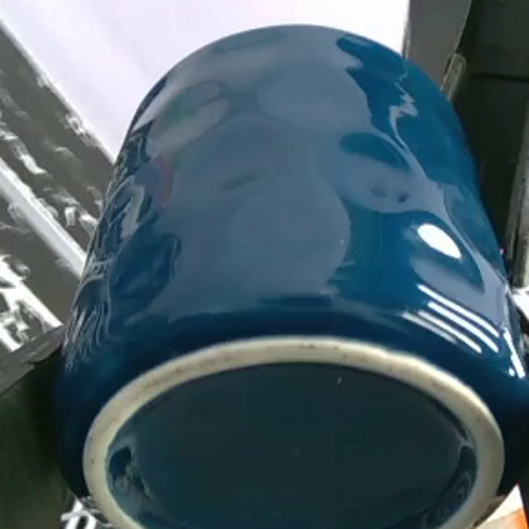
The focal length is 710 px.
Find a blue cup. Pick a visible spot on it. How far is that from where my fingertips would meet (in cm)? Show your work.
Where the fingertips would meet: pixel (298, 353), depth ≈ 14.9 cm
Blue cup: pixel (295, 389), depth ≈ 10.3 cm
Forward = object depth − fingertip depth = 10.3 − 14.9 = -4.6 cm
Right of the fingertips ≈ 0.0 cm
Down from the fingertips ≈ -0.1 cm
Straight-line distance = √(forward² + right² + down²) = √((-4.6)² + 0.0² + (-0.1)²) = 4.6 cm
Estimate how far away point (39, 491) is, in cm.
11.3
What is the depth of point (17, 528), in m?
0.106
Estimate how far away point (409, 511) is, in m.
0.121
